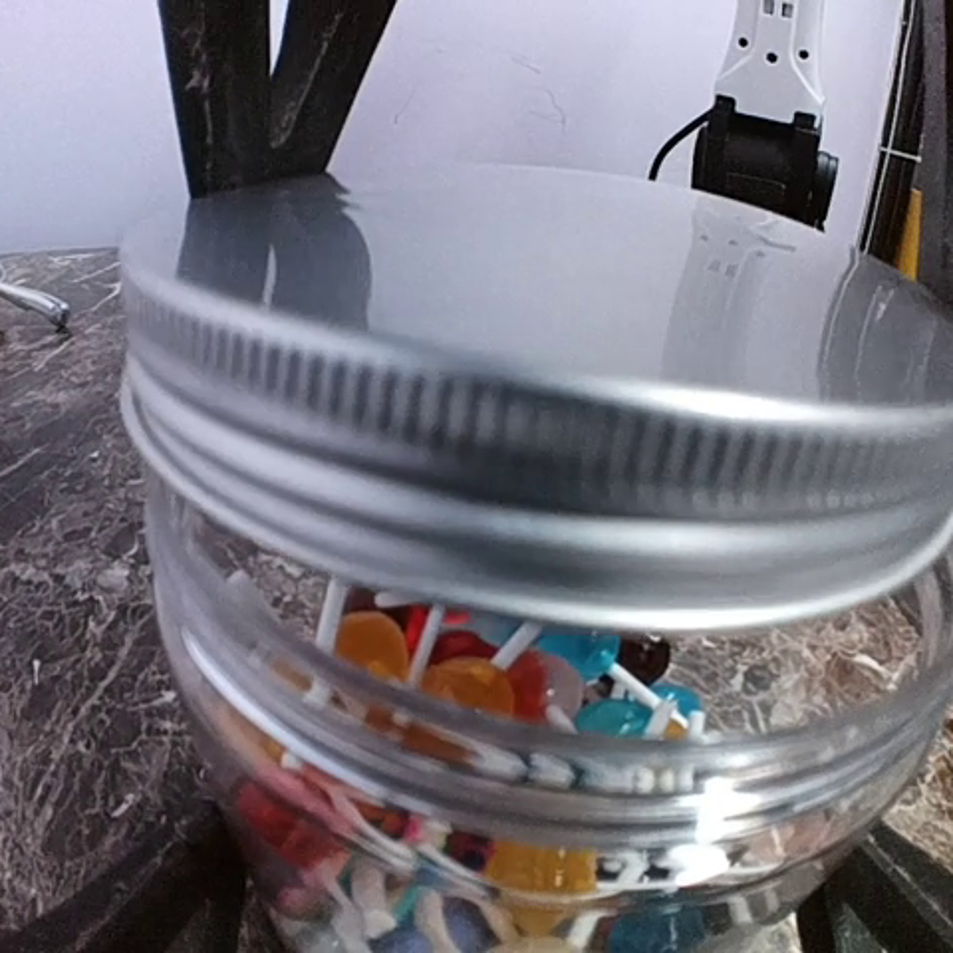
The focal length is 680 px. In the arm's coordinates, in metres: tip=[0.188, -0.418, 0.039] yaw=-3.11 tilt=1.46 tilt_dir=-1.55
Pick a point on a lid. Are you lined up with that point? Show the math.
Lid: pixel (578, 398)
Spot straight below the gripper: (498, 918)
Gap right in the picture: about -0.007 m (as if seen from straight overhead; perspective puts the point's pixel right of the landing spot)
Gap up in the picture: about -0.025 m (as if seen from straight overhead; perspective puts the point's pixel above the landing spot)
Picture right, in the arm's axes = (cos(yaw), sin(yaw)) = (cos(-3.11), sin(-3.11)) = (-1.000, -0.032)
Picture up, in the arm's axes = (-sin(yaw), cos(yaw)) = (0.032, -1.000)
Move = gap right * picture right + gap up * picture up = -0.007 * (-1.000, -0.032) + (-0.025) * (0.032, -1.000) = (0.006, 0.025) m
Target = tip + move = (0.188, -0.418) + (0.006, 0.025) = (0.194, -0.393) m
Distance to move = sqrt(0.006^2 + 0.025^2) = 0.026 m
Lined up (within 0.02 m)? 0.026 >= 0.02, so no
